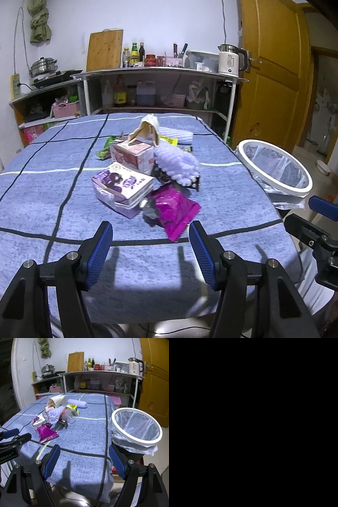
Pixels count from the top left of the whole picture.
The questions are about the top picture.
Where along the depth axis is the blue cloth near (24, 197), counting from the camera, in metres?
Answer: Approximately 0.184 metres.
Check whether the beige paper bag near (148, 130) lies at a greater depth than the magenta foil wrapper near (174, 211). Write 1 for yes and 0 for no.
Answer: 1
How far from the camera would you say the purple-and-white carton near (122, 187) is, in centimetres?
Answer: It's about 18.6 centimetres away.
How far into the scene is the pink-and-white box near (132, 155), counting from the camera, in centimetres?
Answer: Its depth is about 22.8 centimetres.
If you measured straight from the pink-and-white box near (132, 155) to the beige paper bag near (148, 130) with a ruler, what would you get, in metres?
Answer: 0.045 metres
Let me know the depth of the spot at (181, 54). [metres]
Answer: About 1.141 metres.
